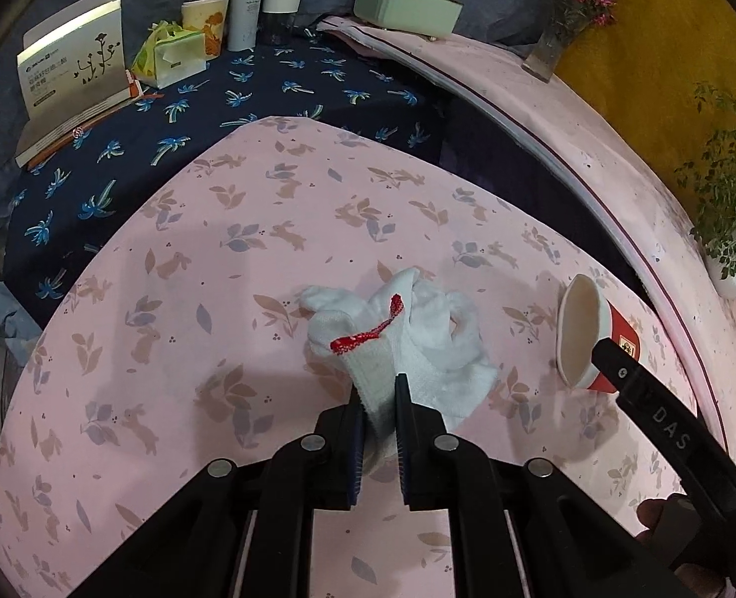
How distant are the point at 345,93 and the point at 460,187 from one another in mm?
250

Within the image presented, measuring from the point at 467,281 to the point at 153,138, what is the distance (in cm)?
36.5

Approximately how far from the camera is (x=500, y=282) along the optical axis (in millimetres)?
213

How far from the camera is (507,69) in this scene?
1.687 feet

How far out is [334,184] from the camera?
0.235 metres

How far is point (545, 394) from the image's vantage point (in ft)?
0.575

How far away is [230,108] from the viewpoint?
30.3 centimetres

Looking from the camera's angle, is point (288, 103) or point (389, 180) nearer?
point (389, 180)

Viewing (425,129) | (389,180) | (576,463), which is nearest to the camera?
(576,463)

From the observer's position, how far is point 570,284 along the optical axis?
213 mm

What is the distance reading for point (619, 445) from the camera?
0.547 feet

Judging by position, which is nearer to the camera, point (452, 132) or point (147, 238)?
point (147, 238)

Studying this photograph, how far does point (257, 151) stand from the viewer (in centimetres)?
24.4

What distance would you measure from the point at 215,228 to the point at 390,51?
1.498 ft

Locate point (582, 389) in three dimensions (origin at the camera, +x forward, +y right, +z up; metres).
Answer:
(0.185, 0.163, -0.069)

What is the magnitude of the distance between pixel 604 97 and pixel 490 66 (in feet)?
1.748

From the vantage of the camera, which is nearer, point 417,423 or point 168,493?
point 417,423

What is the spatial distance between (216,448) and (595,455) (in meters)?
0.253

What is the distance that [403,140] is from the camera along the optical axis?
0.498m

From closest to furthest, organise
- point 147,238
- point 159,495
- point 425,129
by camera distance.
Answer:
point 159,495 → point 147,238 → point 425,129

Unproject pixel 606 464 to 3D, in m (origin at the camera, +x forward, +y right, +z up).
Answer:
(0.157, 0.184, -0.128)

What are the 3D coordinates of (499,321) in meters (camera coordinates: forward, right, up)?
(0.195, 0.089, -0.015)

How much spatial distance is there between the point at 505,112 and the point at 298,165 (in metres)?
0.296
